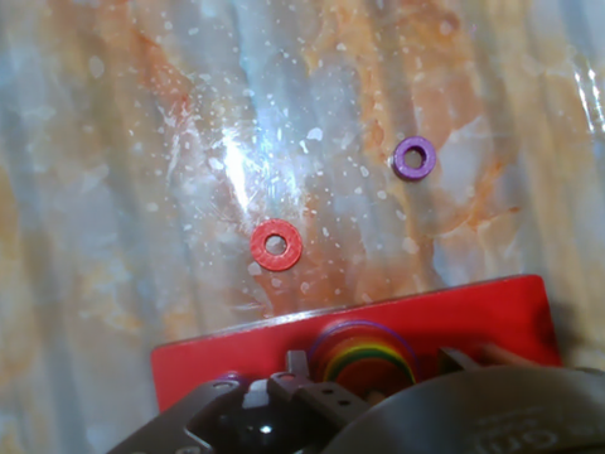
Checking point 343,177 against point 396,370, the farther from the camera turns out to be point 343,177.
The camera sees point 13,361 at a depth of 26 cm.
From the lens, point 204,262 is about 27 cm away.
Looking through the camera, point 116,312 is about 26 cm away.
The distance from the camera to point 68,386 is 26 cm.
The depth of point 424,102 is 27 cm.
The distance separating point 13,361 and point 68,386 is roughly 3 cm.
